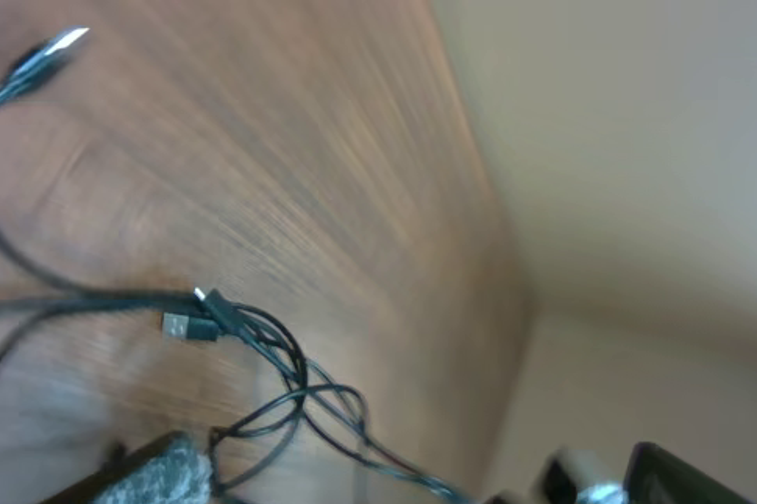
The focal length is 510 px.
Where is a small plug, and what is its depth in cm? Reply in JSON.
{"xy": [38, 64], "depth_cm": 19.4}
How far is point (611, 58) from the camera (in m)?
0.446
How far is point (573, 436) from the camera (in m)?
0.994
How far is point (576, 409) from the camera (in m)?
1.012
